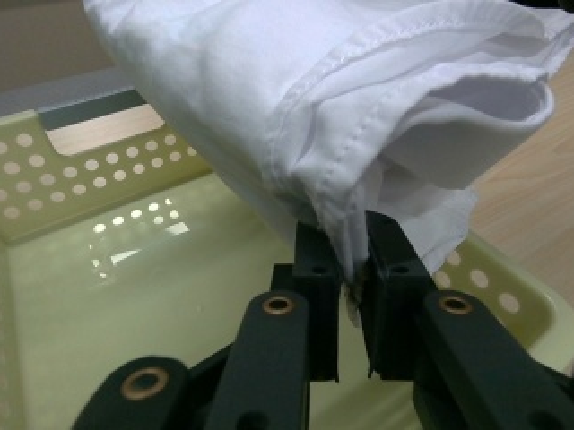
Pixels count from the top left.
**Question:** Is the point at [56, 387] further away from the camera than the cloth seen at [338, 99]? (Y/N)
**Answer:** Y.

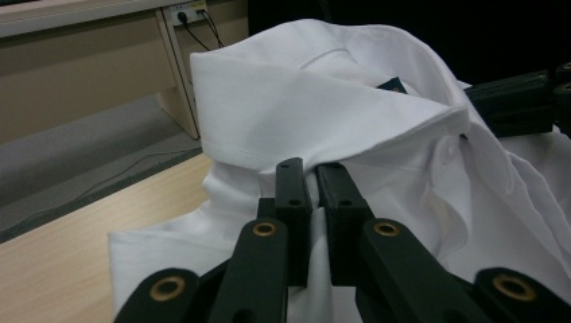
**Question:** Is the point at [303, 268] further away from the camera than the point at [319, 51]? (Y/N)
**Answer:** N.

